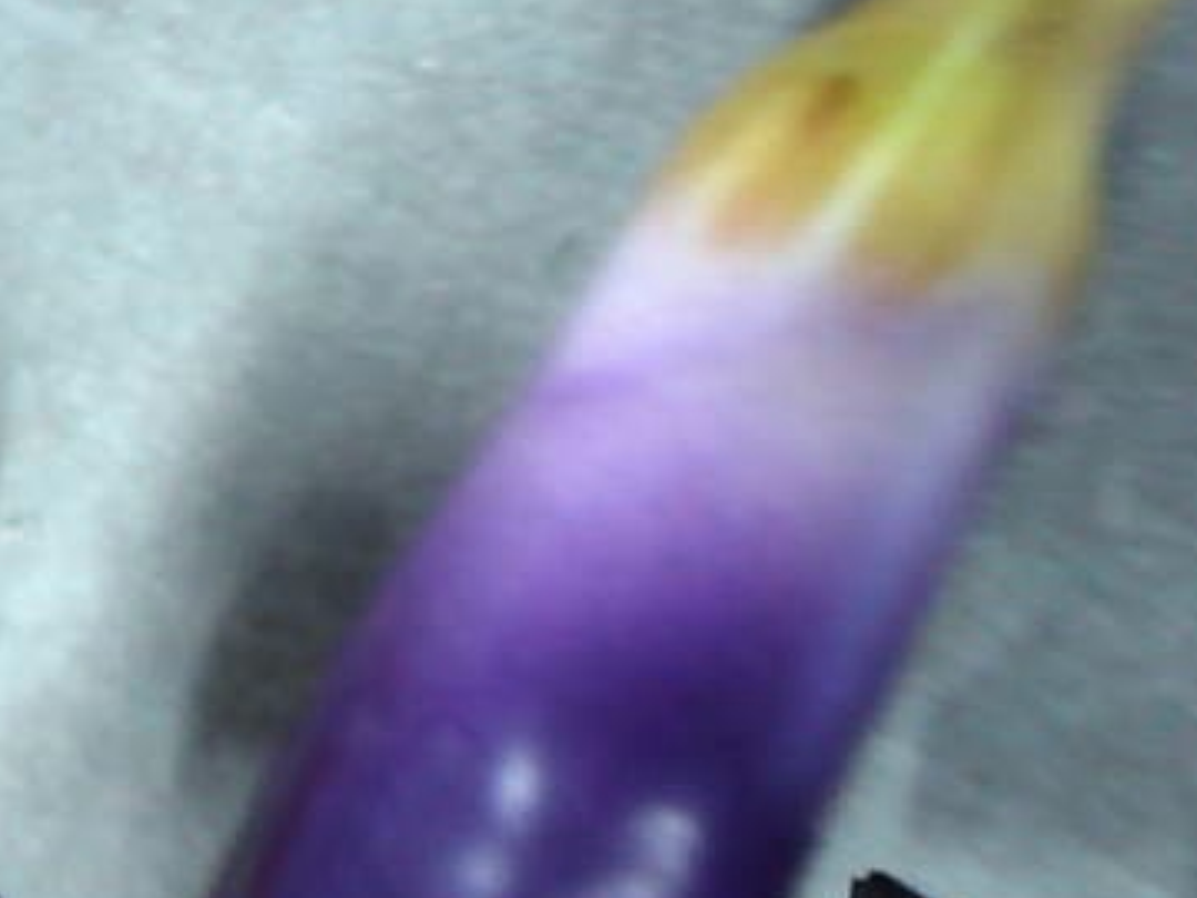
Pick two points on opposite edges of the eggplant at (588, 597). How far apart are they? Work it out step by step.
Actual size ≈ 3.6 cm
Edges: (432, 523), (862, 727)
Apparent size = sqrt((862 - 432)^2 + (727 - 523)^2) = 476 px
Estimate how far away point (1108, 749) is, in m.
0.131
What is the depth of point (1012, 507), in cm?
13.0
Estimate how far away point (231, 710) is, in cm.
14.1
